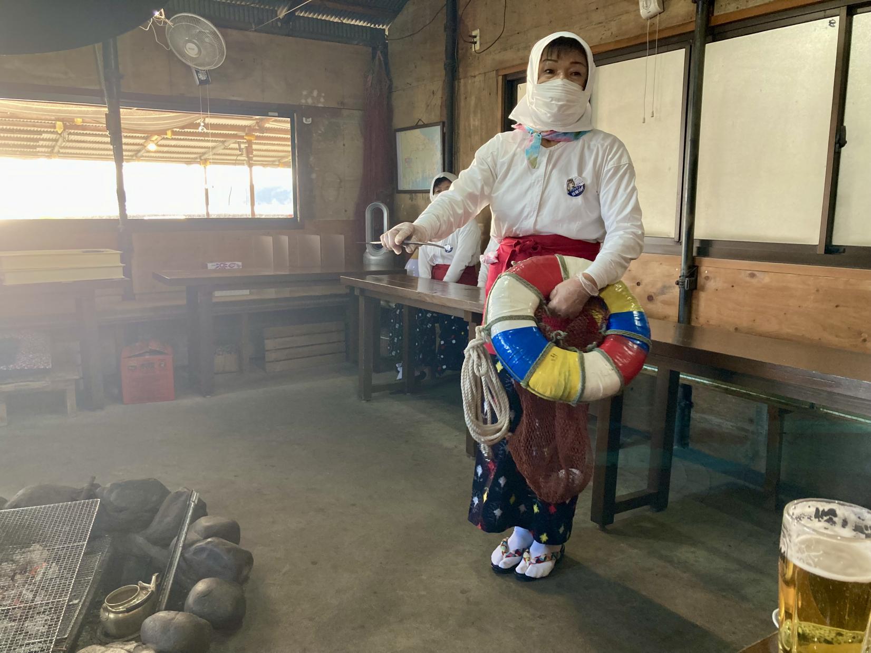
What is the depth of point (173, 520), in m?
2.277
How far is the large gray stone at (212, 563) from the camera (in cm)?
210.2
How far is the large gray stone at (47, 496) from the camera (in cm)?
229.1
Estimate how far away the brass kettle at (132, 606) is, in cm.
184.3
